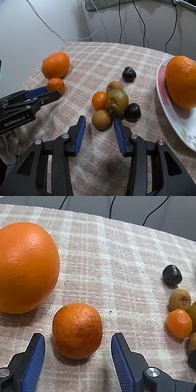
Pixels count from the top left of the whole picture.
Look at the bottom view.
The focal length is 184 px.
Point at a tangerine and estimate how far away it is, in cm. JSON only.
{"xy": [77, 331], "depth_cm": 10.9}
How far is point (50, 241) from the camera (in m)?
0.135
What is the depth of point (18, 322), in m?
0.139
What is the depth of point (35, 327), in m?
0.140
